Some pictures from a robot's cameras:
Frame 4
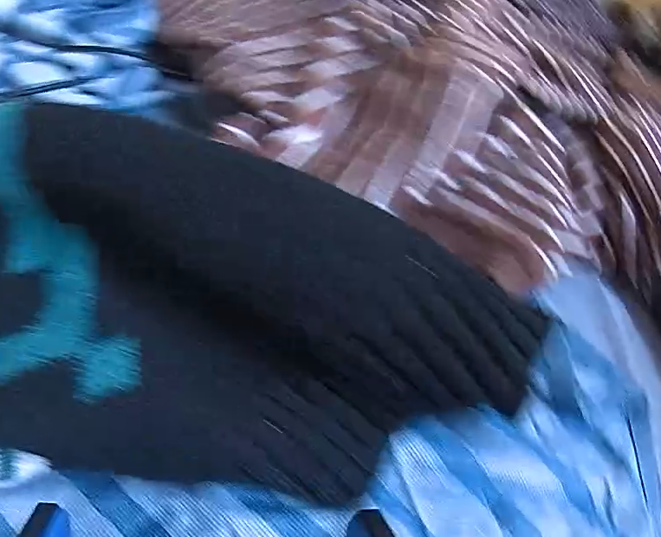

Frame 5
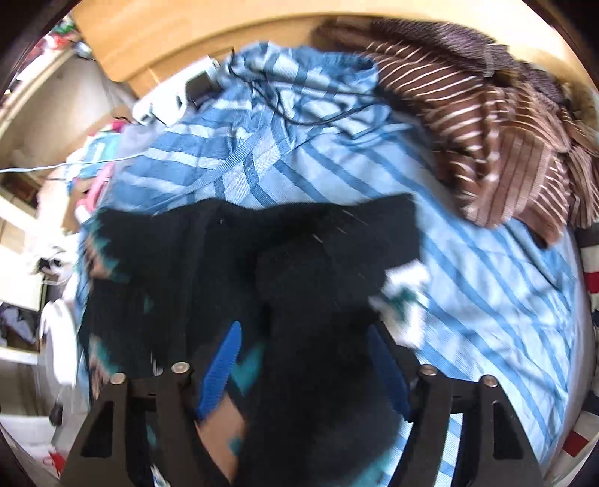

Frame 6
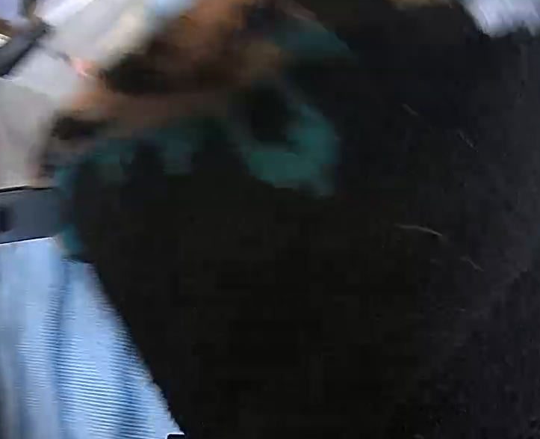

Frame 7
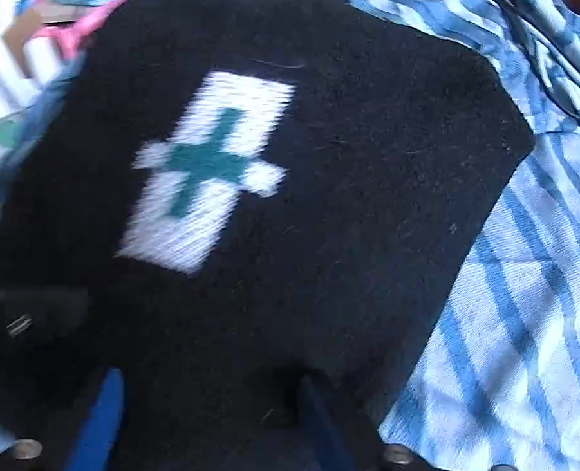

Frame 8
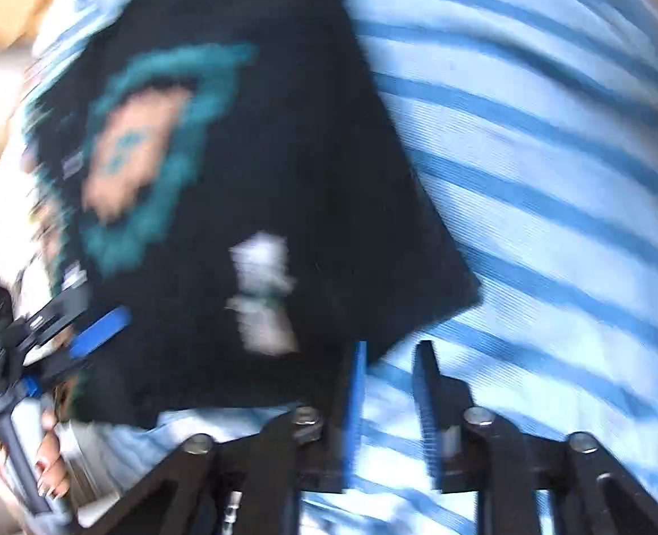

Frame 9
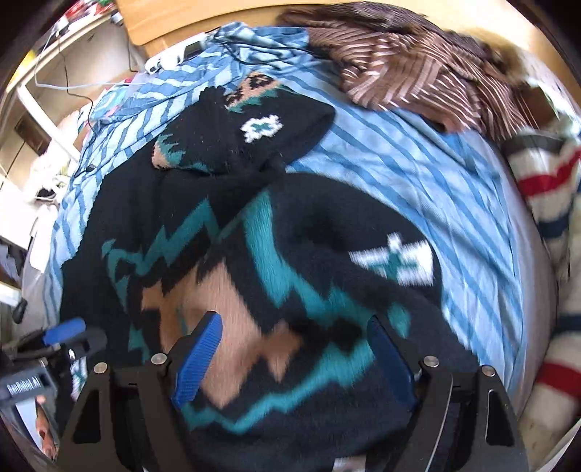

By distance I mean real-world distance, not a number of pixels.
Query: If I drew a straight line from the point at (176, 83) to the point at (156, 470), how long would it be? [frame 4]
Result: A straight line from the point at (176, 83) to the point at (156, 470) would be 267mm long.
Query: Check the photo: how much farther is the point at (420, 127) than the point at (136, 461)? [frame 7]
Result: From the viewpoint, the point at (420, 127) is farther than the point at (136, 461) by approximately 32mm.
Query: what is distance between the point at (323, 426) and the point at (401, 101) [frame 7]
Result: From the point at (323, 426) to the point at (401, 101) it is 114mm.
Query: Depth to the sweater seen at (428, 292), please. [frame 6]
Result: From where the picture was taken, the sweater seen at (428, 292) is about 107mm away.
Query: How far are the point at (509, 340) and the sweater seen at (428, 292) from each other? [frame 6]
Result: The sweater seen at (428, 292) lies at a distance from the point at (509, 340) of about 25mm.
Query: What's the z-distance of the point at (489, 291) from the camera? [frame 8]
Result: The estimated depth of the point at (489, 291) from the camera is 153mm.
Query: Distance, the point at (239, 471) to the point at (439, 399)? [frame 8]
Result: The Euclidean distance from the point at (239, 471) to the point at (439, 399) measures 57mm.
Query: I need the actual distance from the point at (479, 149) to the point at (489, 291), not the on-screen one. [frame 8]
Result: Taking depth into account, the point at (479, 149) and the point at (489, 291) are 69mm apart.
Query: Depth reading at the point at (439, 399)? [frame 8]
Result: The distance from the camera to the point at (439, 399) comes out to 88mm.
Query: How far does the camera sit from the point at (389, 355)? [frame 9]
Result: The range from the camera to the point at (389, 355) is 82mm.
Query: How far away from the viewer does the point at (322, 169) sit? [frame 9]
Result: The estimated depth of the point at (322, 169) from the camera is 191mm.
